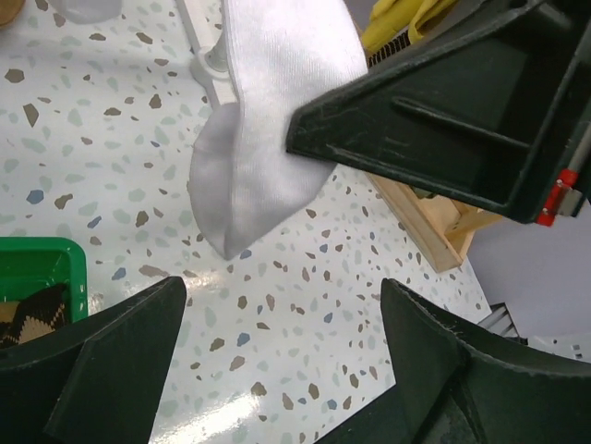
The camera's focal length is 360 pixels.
Taking depth into account, the surface at column 97, row 330 and the surface at column 533, row 81 are 5.9 inches apart.
As the crow flies, the surface at column 126, row 341 to the surface at column 55, row 192 is 12.6 inches.
From the lens, the surface at column 24, row 318 is about 9.7 inches away.
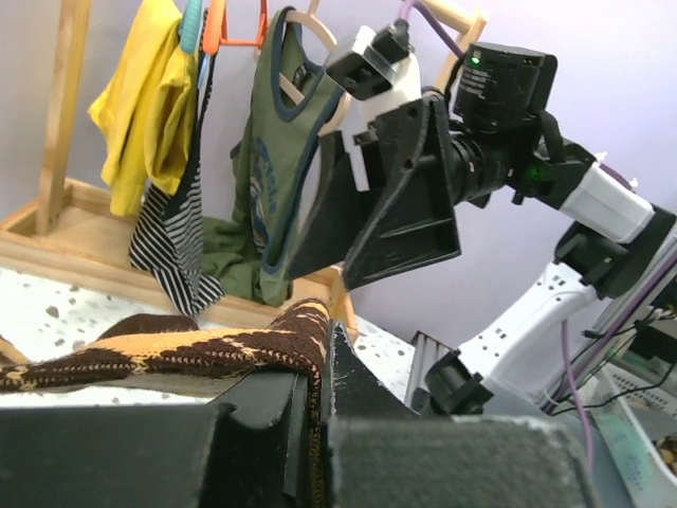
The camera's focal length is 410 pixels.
Taking depth into account, the surface at column 219, row 304 and the surface at column 479, row 471 are 26.1 inches apart.
As the crow flies, the surface at column 537, row 469 to the surface at column 638, row 58 is 34.2 inches.
From the lens, the surface at column 216, row 185 is about 33.2 inches away.
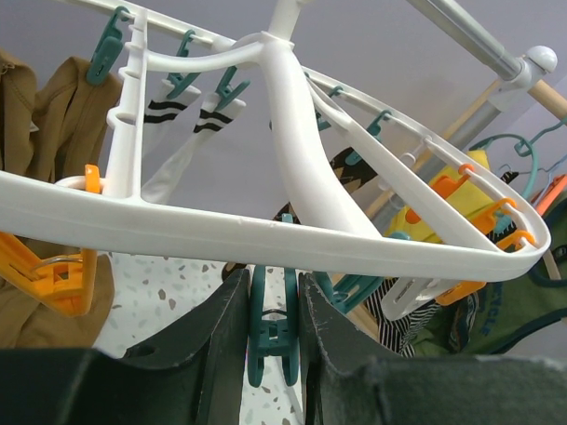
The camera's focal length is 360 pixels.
Taking depth into account, the surface at column 345, row 156 and the surface at column 315, row 194 are 8.8 inches apart.
As the crow flies, the surface at column 65, row 174 to the surface at column 125, row 296 is 9.2 inches.
From the lens, the surface at column 349, row 26 is about 21.8 inches away.
